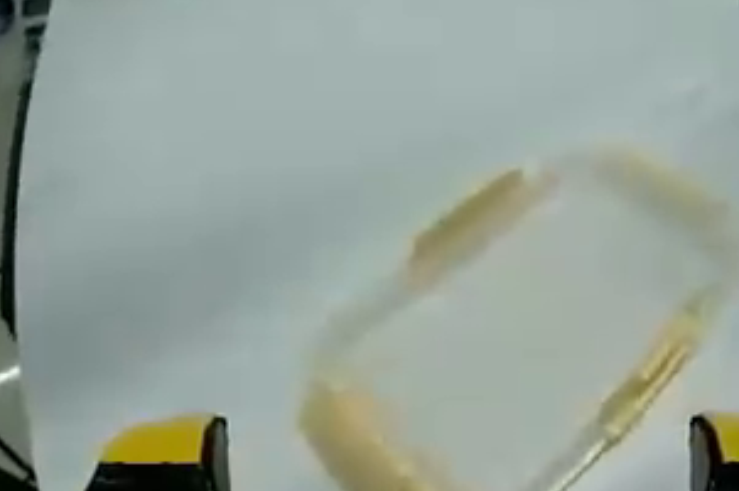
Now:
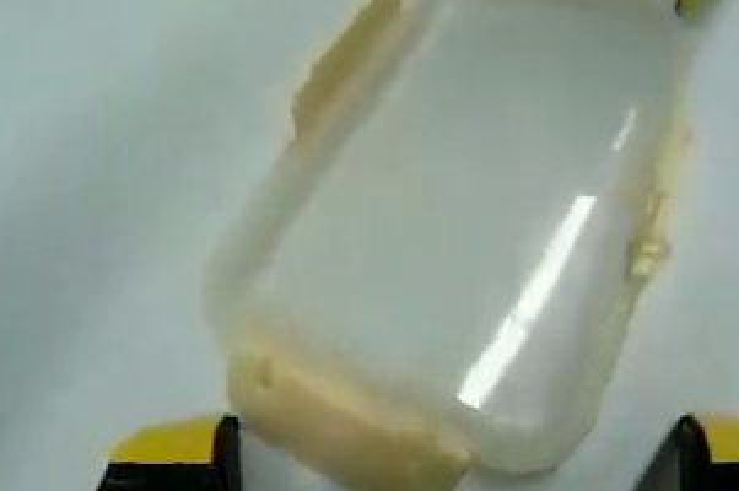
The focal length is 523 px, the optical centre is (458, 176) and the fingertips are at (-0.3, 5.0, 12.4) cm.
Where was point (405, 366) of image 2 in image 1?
[428, 434]
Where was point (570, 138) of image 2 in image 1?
[613, 322]
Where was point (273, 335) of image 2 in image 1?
[350, 386]
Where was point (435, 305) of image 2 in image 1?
[468, 402]
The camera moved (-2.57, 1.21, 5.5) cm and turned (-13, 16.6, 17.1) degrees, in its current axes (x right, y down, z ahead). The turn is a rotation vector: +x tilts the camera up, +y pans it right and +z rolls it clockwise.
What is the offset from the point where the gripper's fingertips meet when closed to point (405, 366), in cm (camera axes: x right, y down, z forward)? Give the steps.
Match in image 1: (428, 434)
Lens distortion: too large to triangulate
Depth ≈ 12.7 cm
Right of the camera ≈ -1.4 cm
Down from the camera ≈ 4.9 cm
From the fingertips = (right, down, depth) - fingertips = (-1.4, 4.9, 12.7) - (-0.3, 5.0, 12.4) = (-1.1, -0.1, 0.3) cm
Would closing now pinch that exact spot? yes
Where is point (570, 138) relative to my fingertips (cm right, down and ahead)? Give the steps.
Match in image 1: (613, 322)
Lens distortion: too large to triangulate
Depth ≈ 16.4 cm
Right of the camera = (x - centre x) × depth / focal length = (570 - 458) × 16.4 / 523 = 3.5 cm
Down from the camera = (y - centre y) × depth / focal length = (138 - 176) × 16.4 / 523 = -1.2 cm
From the fingertips = (right, down, depth) - fingertips = (3.5, -1.2, 16.4) - (-0.3, 5.0, 12.4) = (3.8, -6.2, 4.0) cm
Would closing now pinch that exact spot? no
